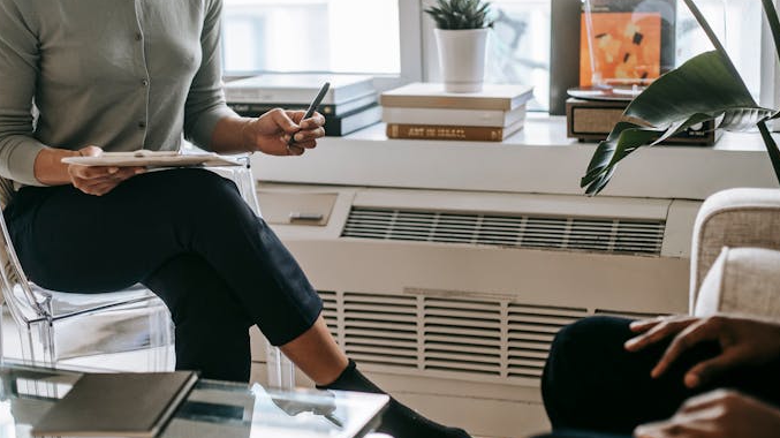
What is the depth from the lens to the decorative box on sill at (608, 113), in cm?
242.6
